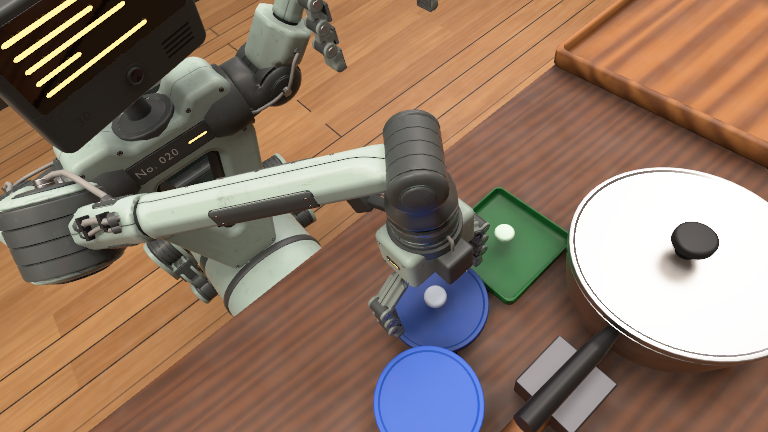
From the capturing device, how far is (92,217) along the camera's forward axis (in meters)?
0.374

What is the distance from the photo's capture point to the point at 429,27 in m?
2.432

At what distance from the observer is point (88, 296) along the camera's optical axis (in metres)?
1.801

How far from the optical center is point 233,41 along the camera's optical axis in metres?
2.674

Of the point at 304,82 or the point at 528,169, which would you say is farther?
the point at 304,82

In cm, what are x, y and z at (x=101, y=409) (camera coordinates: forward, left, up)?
(152.7, 98.0, -67.1)

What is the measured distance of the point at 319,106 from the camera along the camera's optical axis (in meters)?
2.217

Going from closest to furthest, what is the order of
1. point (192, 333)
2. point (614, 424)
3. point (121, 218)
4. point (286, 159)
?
point (121, 218), point (614, 424), point (192, 333), point (286, 159)

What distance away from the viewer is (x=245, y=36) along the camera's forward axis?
268.3cm

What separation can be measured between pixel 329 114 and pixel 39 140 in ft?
5.461

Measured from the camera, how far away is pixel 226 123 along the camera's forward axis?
731 mm

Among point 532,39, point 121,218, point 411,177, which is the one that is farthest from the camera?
point 532,39

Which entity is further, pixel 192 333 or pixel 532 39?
pixel 532 39

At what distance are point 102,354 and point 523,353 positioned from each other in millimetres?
1694

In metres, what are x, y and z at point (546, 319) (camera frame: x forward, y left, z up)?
(0.538, -0.199, -0.126)

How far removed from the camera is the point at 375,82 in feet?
7.381

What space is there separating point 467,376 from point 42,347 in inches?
75.14

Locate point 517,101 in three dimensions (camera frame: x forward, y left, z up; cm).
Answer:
(74.7, -22.7, 19.4)

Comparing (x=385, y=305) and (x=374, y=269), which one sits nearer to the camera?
(x=385, y=305)

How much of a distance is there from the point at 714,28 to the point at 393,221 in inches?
29.59

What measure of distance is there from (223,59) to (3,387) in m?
1.883

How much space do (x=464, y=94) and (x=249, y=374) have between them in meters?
1.810

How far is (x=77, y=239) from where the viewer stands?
1.261 ft
